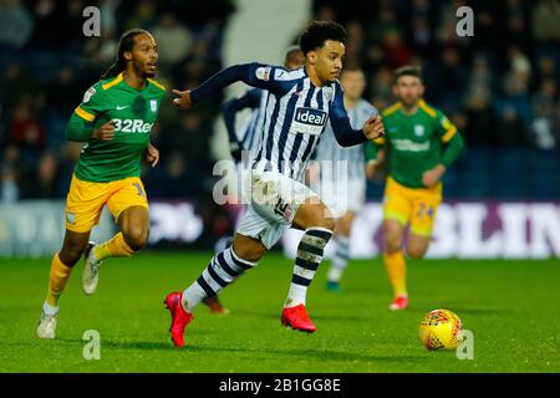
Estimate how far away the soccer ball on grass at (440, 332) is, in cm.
1707.8
